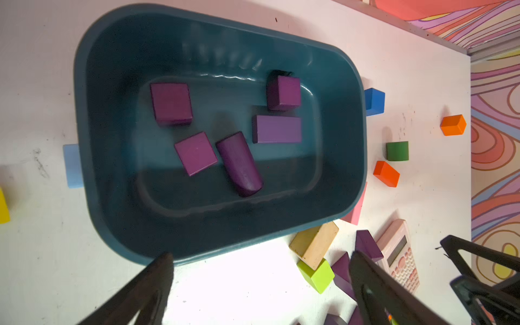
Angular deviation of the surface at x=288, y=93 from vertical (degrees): 86°
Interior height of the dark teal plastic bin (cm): 6 centimetres
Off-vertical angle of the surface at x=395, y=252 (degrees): 87°
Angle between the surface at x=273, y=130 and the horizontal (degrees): 1°
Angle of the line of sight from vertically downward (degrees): 24°
